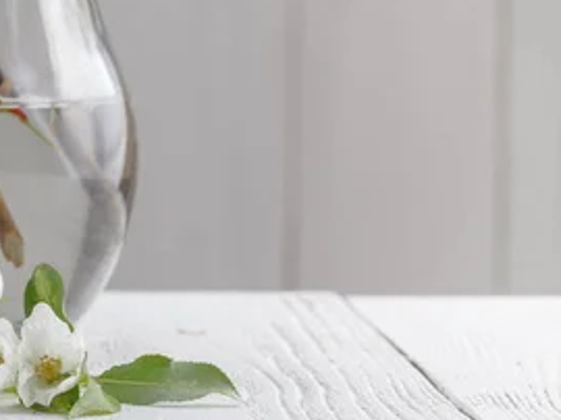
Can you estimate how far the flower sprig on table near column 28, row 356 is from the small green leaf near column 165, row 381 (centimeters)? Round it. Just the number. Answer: 5
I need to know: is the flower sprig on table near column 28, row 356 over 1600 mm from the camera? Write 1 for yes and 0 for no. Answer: 0
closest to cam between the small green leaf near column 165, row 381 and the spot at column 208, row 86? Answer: small green leaf near column 165, row 381
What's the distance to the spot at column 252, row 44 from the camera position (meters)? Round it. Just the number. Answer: 1.48
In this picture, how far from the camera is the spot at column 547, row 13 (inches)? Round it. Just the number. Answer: 58
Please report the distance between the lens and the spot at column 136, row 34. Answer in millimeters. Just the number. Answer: 1471
